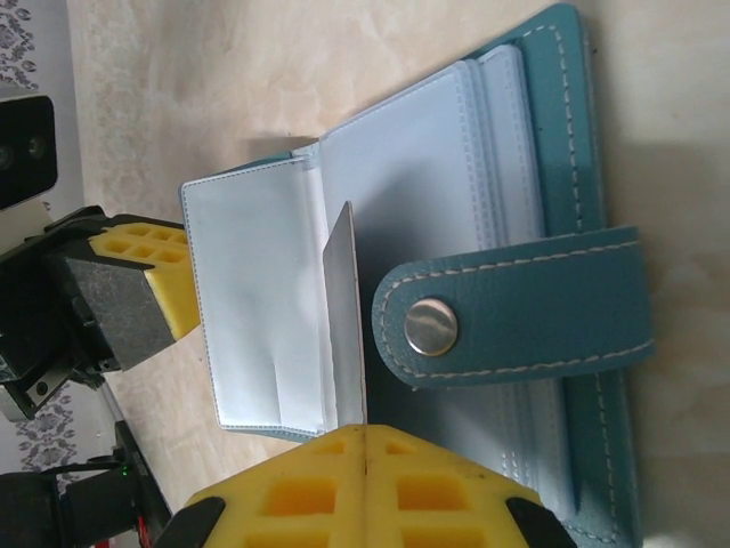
### How far does the camera sit from the snap strap at 513,314, in centimeters? Just the number.
7.6

### Which has the lower depth value, point 421,228 or point 646,449?
point 646,449

### Hey, which is nearer the camera, point 2,295 or point 380,248?
point 380,248

### How far is point 457,45 from where the picture was taken, in centimeters? Just the number.
10.5

